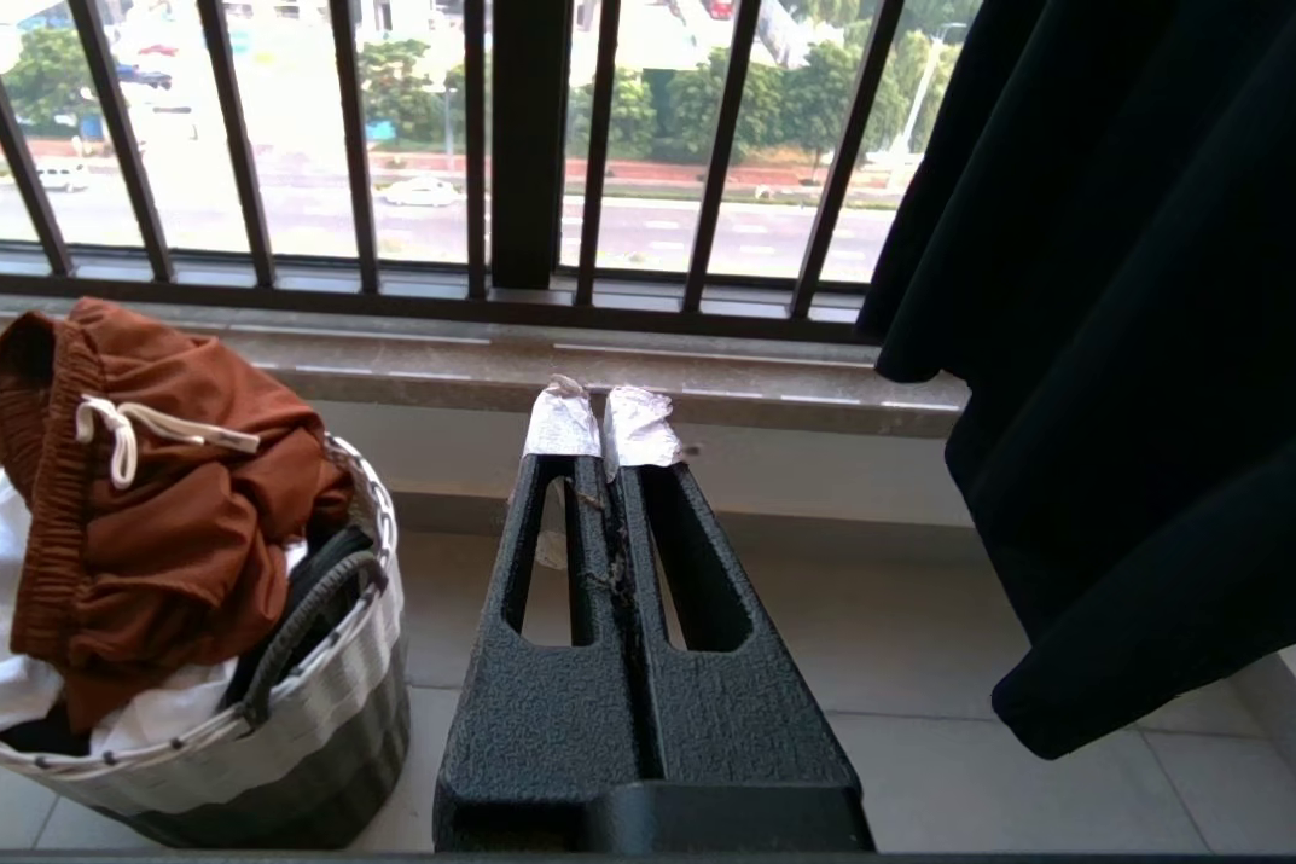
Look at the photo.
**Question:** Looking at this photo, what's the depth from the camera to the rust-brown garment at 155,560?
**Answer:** The rust-brown garment at 155,560 sits about 54.3 cm away.

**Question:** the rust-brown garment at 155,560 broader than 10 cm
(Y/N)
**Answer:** Y.

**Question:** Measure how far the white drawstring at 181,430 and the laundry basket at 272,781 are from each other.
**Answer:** Looks like 28.2 cm.

